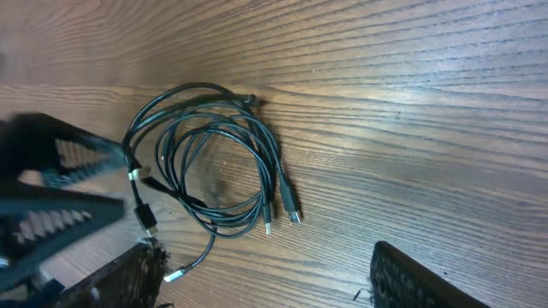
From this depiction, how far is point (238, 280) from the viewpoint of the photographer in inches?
12.69

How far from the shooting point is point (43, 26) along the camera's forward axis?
492 millimetres

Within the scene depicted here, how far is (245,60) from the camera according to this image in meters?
0.277

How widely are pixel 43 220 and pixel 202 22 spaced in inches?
9.21

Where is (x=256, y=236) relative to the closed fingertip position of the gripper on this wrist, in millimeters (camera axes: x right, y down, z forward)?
(-16, 56, 205)

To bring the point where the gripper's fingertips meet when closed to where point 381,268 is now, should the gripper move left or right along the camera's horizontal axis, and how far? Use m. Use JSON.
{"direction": "right", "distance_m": 0.035}

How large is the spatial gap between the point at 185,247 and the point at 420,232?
281 millimetres

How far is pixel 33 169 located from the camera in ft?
0.730

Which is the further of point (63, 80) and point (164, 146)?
point (63, 80)

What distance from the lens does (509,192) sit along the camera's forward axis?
7.16 inches

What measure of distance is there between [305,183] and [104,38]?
362mm

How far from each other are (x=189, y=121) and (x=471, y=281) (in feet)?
0.991

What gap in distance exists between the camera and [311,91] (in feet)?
0.804

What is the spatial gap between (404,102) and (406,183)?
62 millimetres

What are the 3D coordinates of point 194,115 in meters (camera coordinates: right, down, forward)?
(-0.083, -0.040, 0.302)

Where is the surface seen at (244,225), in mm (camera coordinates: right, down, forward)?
(-29, 80, 303)

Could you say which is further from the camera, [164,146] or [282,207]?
[164,146]

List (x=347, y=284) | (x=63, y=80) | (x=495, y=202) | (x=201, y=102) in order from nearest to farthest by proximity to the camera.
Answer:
(x=495, y=202) → (x=347, y=284) → (x=201, y=102) → (x=63, y=80)

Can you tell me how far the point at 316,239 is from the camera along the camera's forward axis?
0.262m

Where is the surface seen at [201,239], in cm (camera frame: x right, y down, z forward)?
(-8.7, 10.9, 34.6)

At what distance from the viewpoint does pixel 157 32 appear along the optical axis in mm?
338

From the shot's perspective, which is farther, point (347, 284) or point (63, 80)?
point (63, 80)

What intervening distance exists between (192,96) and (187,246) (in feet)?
0.635

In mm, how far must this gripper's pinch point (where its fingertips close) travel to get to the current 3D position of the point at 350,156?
158

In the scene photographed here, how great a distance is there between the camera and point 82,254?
53.2 centimetres

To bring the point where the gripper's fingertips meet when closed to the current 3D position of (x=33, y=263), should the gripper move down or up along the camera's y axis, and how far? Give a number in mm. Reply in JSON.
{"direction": "down", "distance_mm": 30}

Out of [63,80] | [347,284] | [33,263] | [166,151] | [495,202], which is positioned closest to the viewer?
[33,263]
